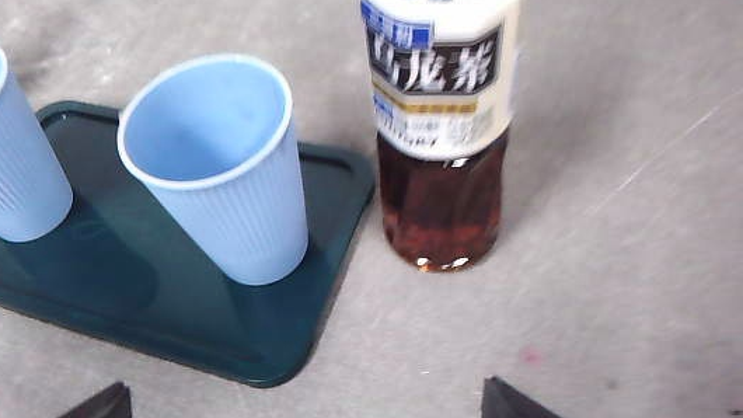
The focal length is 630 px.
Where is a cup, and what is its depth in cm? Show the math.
Pixel: (208, 139)
Opposite edges: (160, 74), (307, 233)
Size in the image = √((307 − 160)² + (233 − 74)²) = 217 px
Physical size ≈ 11.1 cm
Depth = focal length × physical size / size in the image = 630 × 11.1 / 217 = 32.2 cm
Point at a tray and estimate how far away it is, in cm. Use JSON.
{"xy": [118, 275], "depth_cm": 38.3}
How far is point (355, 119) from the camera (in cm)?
42.0
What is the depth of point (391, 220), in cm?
33.4
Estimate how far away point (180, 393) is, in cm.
33.9
